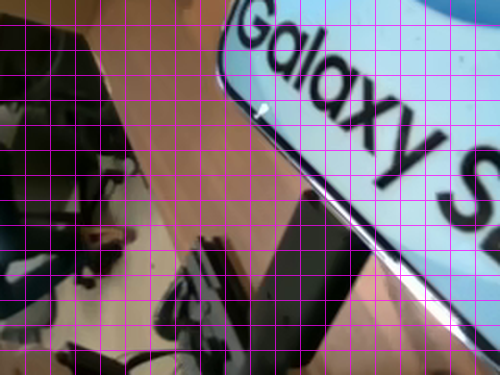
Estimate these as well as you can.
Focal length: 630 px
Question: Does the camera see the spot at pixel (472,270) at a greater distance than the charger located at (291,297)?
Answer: no

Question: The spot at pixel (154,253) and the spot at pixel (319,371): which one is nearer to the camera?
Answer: the spot at pixel (319,371)

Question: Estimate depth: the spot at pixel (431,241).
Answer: 2.6 inches

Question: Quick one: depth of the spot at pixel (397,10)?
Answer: 2.8 inches

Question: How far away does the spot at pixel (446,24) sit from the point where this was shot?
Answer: 2.6 inches

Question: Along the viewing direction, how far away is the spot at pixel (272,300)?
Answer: 3.6 inches

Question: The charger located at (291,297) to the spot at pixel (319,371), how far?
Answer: 12.2 inches

